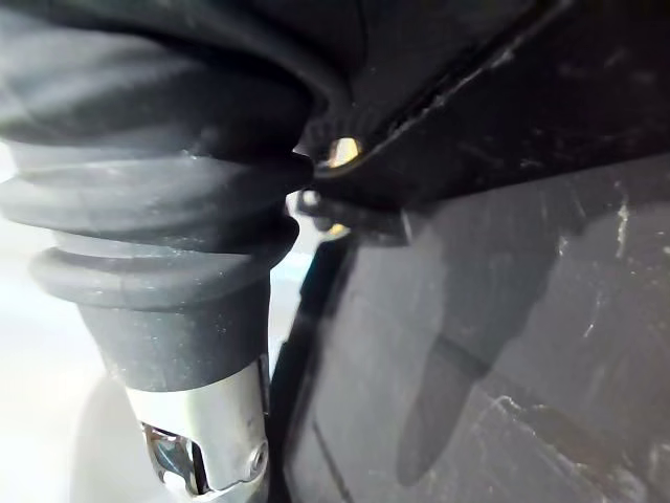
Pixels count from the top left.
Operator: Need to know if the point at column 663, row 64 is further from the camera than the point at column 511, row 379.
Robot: no
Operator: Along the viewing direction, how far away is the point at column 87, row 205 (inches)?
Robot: Approximately 2.4 in.
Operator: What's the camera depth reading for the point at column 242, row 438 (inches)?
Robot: I'd say 4.4 in.
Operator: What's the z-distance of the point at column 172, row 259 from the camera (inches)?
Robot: It's roughly 2.7 in from the lens.
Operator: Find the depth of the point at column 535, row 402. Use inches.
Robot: Depth: 2.5 in.
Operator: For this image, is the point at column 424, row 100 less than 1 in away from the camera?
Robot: no
